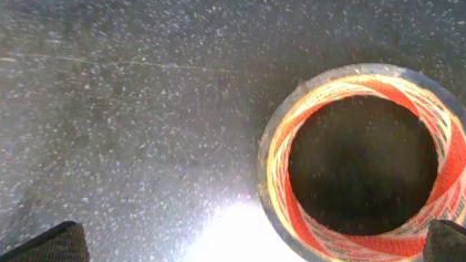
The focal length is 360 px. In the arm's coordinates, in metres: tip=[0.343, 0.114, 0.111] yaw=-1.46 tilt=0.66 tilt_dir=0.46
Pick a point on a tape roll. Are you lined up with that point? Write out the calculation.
Tape roll: at (459, 171)
Going straight down, the gripper lands at: (295, 201)
Error right in the image ~ 0.069 m
Error up in the image ~ 0.015 m
Image right, in the arm's axes = (cos(yaw), sin(yaw)) = (cos(-1.46), sin(-1.46)) = (0.111, -0.994)
Image up, in the arm's axes = (-sin(yaw), cos(yaw)) = (0.994, 0.111)
Move = error right * image right + error up * image up = 0.069 * (0.111, -0.994) + 0.015 * (0.994, 0.111) = (0.023, -0.067) m
New position = tip + move = (0.343, 0.114) + (0.023, -0.067) = (0.366, 0.047) m
Length of the move = sqrt(0.023**2 + (-0.067)**2) = 0.071 m
Lined up (within 0.02 m)? 0.071 >= 0.02, so no
